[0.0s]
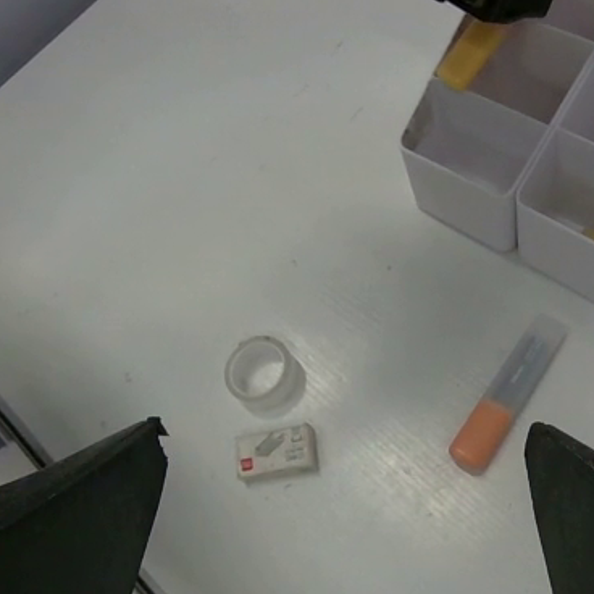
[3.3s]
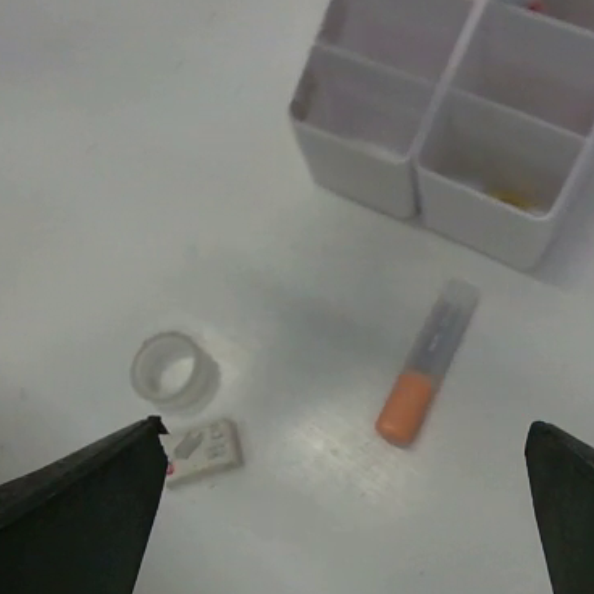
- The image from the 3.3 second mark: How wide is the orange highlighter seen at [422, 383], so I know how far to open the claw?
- Approximately 3 cm.
